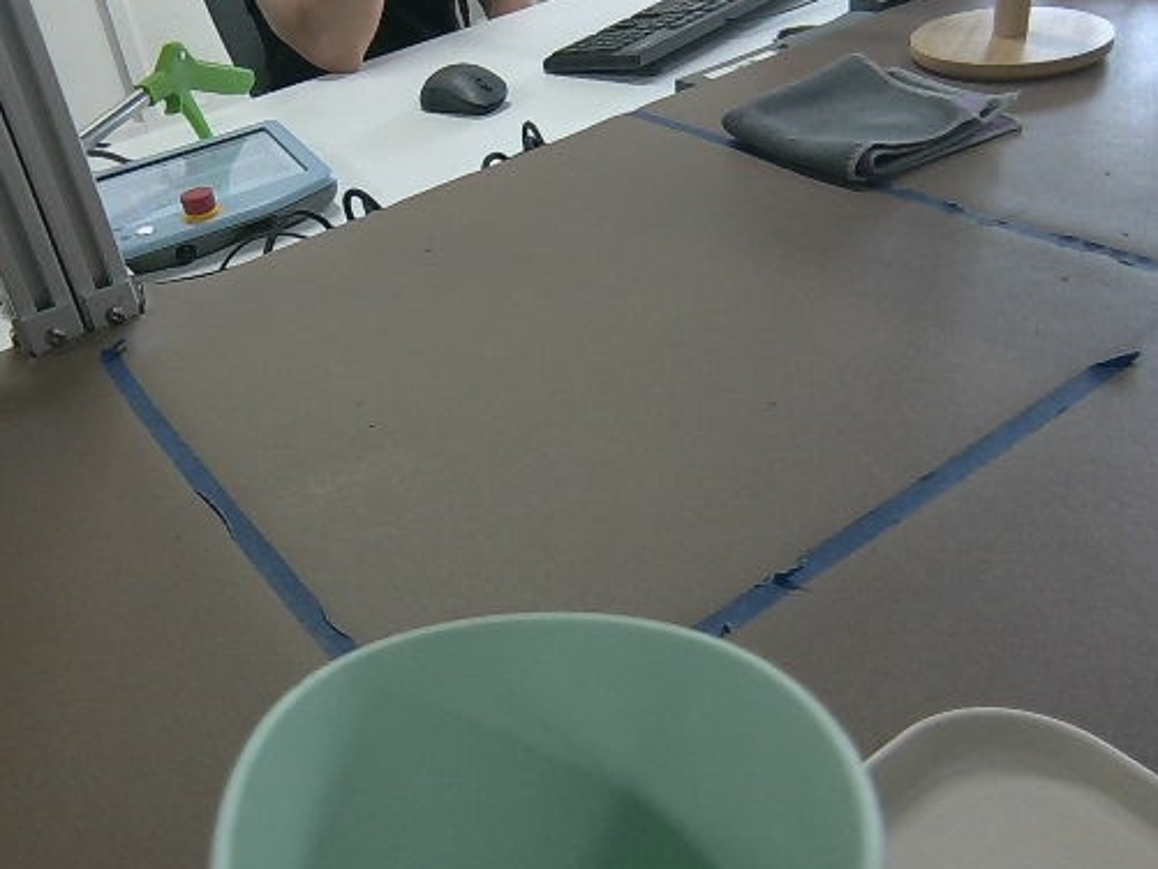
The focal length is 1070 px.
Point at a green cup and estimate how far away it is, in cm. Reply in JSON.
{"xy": [516, 773], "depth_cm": 16.8}
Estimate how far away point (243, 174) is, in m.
1.004
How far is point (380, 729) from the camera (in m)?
0.161
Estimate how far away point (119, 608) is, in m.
0.397
